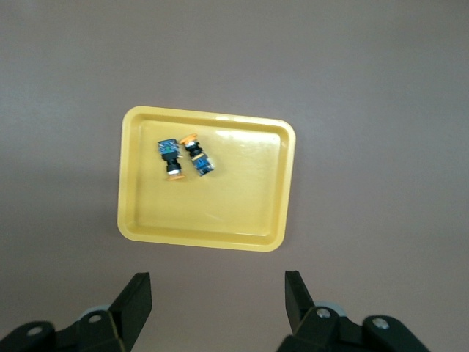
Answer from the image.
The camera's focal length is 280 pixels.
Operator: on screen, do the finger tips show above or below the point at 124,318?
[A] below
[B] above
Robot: B
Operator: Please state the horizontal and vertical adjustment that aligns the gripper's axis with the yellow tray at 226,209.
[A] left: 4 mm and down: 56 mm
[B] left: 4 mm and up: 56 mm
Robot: A
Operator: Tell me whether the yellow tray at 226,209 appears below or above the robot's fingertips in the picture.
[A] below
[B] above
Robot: B
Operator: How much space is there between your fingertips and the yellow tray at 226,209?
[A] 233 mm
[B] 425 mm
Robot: B
